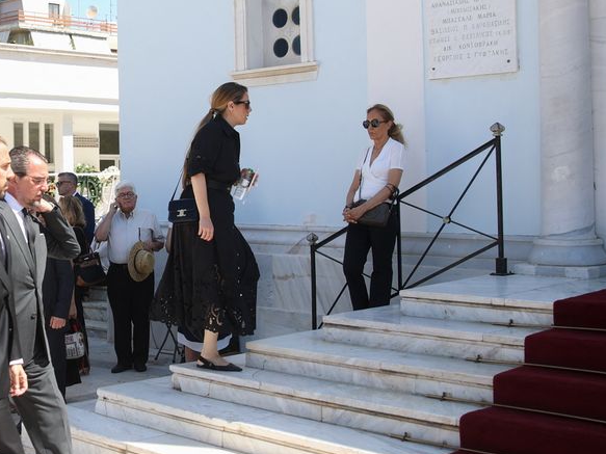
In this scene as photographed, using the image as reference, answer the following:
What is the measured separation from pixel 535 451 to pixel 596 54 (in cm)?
385

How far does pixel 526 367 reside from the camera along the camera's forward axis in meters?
6.06

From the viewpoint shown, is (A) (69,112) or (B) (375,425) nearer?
(B) (375,425)

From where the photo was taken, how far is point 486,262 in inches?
343

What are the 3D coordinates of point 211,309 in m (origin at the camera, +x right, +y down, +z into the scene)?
(-0.62, 0.56, 7.04)

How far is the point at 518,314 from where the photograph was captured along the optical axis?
6.62 metres

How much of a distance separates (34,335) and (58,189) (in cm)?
585

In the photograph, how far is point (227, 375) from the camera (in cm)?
708

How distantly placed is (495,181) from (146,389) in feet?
11.1

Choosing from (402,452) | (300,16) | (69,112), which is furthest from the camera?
(69,112)

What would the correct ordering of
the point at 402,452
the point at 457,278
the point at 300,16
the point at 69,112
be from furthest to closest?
1. the point at 69,112
2. the point at 300,16
3. the point at 457,278
4. the point at 402,452

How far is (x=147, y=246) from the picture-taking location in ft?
33.8

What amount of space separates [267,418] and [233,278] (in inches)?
43.6

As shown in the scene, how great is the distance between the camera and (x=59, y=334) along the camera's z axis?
7.67 meters

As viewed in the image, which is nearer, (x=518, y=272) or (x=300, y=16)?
(x=518, y=272)

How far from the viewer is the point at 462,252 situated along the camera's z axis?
29.1 ft

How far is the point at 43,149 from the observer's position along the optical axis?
84.8ft

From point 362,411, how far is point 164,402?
1.50m

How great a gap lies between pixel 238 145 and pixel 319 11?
11.1 feet

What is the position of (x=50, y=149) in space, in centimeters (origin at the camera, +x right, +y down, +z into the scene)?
(-635, -196, 2617)

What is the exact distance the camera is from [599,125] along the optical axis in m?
8.05

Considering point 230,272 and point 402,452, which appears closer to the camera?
point 402,452

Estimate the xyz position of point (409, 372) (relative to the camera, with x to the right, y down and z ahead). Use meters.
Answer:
(0.64, 0.88, 6.32)
